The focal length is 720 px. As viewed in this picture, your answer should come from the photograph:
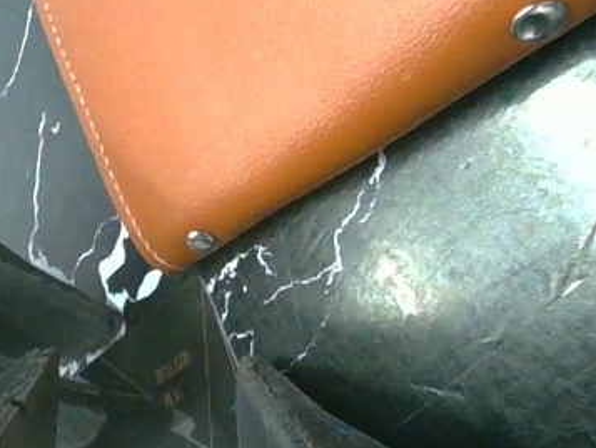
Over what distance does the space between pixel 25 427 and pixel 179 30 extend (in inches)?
3.00

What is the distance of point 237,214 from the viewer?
0.457 ft

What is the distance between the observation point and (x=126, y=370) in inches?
7.15

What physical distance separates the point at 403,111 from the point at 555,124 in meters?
0.021

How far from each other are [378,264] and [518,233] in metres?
0.025

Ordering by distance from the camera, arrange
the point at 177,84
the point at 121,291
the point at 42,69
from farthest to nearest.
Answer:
the point at 42,69, the point at 121,291, the point at 177,84

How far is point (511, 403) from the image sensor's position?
0.383ft

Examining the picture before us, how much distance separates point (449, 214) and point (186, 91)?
52mm

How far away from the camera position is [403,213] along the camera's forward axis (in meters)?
0.129

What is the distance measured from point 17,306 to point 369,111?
0.107m

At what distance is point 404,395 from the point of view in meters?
0.128

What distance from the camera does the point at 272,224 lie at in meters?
0.148

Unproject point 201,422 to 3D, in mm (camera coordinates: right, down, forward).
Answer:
(-22, 46, 163)

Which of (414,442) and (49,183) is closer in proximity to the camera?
(414,442)

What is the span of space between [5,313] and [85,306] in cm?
2.1

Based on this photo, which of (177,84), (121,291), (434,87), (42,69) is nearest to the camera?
(434,87)

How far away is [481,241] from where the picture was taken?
11.9 cm

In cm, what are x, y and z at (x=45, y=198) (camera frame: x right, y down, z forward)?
(-7.4, -0.8, 20.6)

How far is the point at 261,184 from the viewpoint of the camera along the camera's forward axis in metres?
0.132

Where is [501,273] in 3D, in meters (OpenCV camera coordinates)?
(0.030, 0.008, 0.118)

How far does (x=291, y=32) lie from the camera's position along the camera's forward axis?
12.0 cm

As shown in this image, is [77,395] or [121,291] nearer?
[77,395]

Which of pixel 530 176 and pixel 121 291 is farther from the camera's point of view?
pixel 121 291
